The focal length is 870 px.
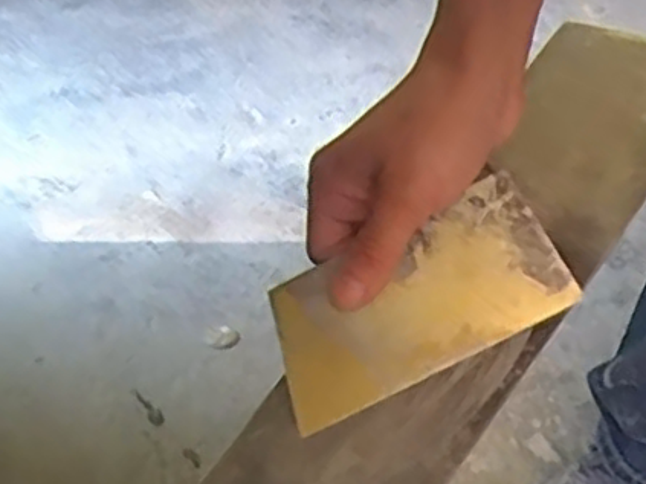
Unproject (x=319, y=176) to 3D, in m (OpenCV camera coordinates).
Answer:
(-0.002, -0.031, 0.416)

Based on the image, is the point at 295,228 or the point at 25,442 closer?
the point at 25,442

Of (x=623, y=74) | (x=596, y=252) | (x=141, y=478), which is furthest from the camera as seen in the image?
(x=141, y=478)

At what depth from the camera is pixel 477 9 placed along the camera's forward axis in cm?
39.0

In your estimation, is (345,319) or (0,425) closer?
(345,319)

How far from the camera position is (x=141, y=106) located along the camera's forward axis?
1614 millimetres

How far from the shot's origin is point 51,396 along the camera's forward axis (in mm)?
1061

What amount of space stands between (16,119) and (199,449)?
0.92 m

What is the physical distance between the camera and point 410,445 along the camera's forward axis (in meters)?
0.38

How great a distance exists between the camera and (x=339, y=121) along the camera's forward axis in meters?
1.50

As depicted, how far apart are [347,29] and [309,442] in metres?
1.45

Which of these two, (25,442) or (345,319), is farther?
(25,442)

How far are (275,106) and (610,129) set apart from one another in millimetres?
1162

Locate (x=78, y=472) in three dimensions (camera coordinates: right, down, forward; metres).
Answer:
(-0.276, 0.261, 0.966)

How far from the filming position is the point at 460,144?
0.39 meters

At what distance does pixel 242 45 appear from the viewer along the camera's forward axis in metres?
1.76

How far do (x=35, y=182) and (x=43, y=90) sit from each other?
0.35 meters

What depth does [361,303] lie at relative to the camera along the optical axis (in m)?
0.41

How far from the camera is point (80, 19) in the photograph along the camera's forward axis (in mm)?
1933

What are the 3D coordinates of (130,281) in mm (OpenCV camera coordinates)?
(-272, 56, 1214)

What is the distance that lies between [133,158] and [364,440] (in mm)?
1188

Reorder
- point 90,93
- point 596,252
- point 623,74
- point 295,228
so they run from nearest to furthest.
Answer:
point 596,252
point 623,74
point 295,228
point 90,93

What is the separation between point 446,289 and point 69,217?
41.58 inches
